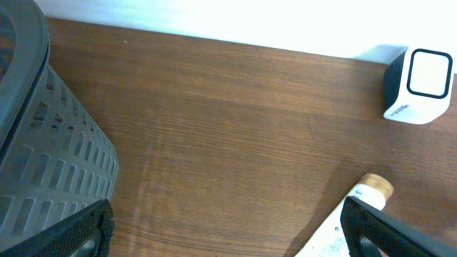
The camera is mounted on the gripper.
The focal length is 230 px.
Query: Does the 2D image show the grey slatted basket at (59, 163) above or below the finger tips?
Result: Above
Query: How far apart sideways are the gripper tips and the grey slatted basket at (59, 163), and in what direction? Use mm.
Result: left by 163
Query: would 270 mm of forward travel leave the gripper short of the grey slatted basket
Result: No
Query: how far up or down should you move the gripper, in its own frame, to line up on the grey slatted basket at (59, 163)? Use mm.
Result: down by 56
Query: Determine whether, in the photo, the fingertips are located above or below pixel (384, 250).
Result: Above
